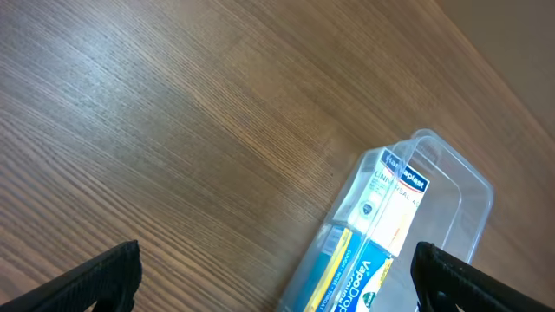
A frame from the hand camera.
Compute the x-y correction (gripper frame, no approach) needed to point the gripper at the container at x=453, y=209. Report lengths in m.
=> right 0.219 metres, then down 0.140 metres
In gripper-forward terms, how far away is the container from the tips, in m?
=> about 0.213 metres
